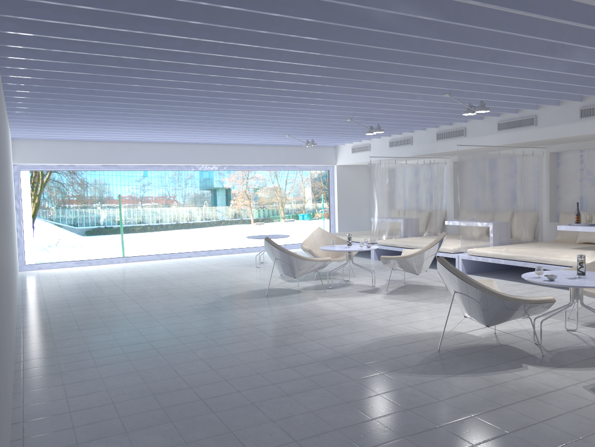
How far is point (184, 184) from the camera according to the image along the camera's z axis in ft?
41.8

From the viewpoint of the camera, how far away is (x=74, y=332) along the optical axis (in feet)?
16.5

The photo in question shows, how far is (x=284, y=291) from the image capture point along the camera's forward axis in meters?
6.92

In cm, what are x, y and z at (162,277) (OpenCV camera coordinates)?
(-220, 89, 840)

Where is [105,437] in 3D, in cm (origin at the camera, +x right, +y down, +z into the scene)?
(-103, 115, 277)

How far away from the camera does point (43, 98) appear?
231 inches

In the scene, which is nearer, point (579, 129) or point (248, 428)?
point (248, 428)

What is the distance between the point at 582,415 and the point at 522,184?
628 cm

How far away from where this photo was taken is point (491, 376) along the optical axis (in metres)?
3.52

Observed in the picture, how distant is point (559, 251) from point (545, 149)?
234cm

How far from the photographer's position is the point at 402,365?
12.5 ft

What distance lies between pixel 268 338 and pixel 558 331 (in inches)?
102

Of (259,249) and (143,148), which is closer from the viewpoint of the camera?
(143,148)

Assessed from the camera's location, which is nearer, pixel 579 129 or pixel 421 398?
pixel 421 398

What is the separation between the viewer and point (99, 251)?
38.9 feet

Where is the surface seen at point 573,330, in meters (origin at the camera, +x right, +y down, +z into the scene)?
(2.46, 0.95, 4.59)

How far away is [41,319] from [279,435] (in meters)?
3.94

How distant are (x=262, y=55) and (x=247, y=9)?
1.19m

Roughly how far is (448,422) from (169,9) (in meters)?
3.05

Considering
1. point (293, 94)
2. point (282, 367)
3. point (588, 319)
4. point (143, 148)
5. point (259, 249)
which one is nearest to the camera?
point (282, 367)

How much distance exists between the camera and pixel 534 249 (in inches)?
291

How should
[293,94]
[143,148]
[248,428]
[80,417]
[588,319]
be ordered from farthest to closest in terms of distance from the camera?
[143,148]
[293,94]
[588,319]
[80,417]
[248,428]

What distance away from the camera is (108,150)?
1019 centimetres
